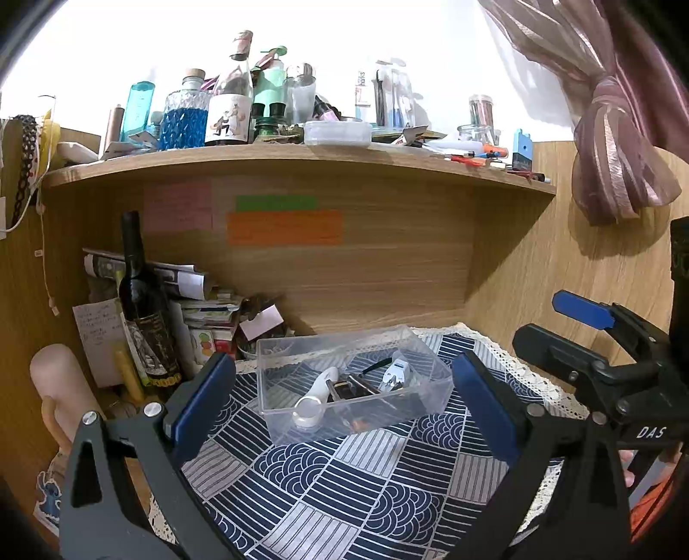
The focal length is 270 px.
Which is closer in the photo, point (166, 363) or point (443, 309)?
point (166, 363)

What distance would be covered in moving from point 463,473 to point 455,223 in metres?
0.481

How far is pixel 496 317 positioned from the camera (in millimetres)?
494

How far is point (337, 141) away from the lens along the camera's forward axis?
0.222 metres

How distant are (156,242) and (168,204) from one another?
74 millimetres

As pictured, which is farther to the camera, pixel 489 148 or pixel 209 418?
pixel 489 148

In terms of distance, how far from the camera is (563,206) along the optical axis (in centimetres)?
31.0

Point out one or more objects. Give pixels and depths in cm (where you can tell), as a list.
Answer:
- pink curtain [612, 142]
- dark wine bottle [144, 309]: 26.0 cm
- crowded shelf [302, 158]: 23.4 cm
- clear plastic box [276, 366]
- blue patterned cloth [336, 483]: 23.4 cm
- white plug [394, 374]: 39.4 cm

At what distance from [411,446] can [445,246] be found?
0.414 metres

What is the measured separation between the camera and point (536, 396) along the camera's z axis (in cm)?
33.6

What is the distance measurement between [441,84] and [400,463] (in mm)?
703

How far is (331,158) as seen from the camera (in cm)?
23.9

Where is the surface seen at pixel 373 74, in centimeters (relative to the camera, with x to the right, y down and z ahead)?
(5.1, -35.6, 35.8)

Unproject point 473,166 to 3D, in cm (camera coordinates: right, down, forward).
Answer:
(15.7, -13.7, 27.5)

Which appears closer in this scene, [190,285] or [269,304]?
[190,285]

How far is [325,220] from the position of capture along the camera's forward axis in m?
0.474

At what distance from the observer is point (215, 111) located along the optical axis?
218 mm

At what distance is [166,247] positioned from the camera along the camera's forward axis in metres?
0.408
